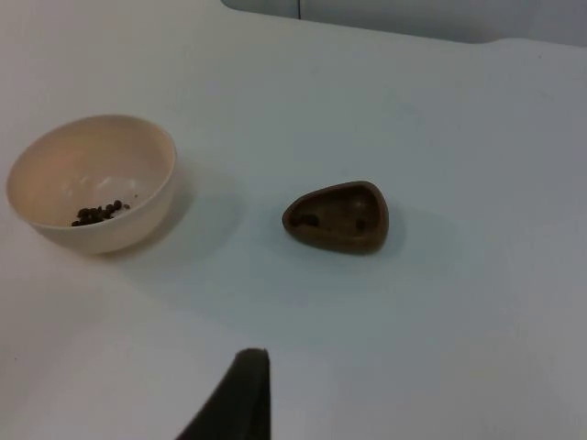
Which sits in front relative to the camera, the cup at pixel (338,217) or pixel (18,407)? Pixel (18,407).
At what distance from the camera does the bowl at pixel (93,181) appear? 55.4 cm.
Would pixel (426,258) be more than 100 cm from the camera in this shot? Nope.
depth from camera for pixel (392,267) 48.1 cm.
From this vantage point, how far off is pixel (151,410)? 41.1 cm.
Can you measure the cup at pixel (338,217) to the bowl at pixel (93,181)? 24.5 cm.
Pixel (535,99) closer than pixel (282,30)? Yep.
